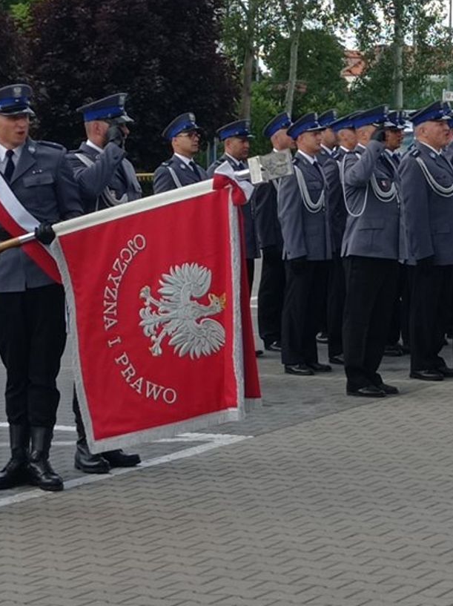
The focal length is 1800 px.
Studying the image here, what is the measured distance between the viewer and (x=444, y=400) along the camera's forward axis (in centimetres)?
1181

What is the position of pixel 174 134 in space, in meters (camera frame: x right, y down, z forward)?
(-0.35, -1.12, 11.98)

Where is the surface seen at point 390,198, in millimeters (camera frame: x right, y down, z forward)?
(1123, -716, 12274)

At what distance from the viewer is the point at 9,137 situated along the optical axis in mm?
8802

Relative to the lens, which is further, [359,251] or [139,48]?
[139,48]

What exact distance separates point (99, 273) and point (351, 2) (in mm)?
44548

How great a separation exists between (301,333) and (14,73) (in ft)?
78.8

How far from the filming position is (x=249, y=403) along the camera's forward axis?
9.27m

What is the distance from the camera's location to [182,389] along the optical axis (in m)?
9.08

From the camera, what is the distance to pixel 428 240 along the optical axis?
1264 centimetres

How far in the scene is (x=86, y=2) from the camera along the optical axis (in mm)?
37454

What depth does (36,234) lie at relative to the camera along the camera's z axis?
8.65 metres

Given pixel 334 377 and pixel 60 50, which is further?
pixel 60 50

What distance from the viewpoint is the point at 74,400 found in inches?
398

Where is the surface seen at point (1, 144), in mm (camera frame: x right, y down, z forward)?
(-1113, -787, 8929)

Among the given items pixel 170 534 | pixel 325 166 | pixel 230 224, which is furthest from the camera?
pixel 325 166

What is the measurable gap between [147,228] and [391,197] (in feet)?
11.7

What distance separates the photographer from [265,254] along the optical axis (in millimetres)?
14727

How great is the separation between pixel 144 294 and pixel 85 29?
94.7ft

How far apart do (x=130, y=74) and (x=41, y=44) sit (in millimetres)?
2437

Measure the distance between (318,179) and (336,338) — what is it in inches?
49.0

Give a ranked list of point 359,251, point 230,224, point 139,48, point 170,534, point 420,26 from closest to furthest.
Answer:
1. point 170,534
2. point 230,224
3. point 359,251
4. point 139,48
5. point 420,26

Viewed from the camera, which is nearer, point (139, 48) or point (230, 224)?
point (230, 224)
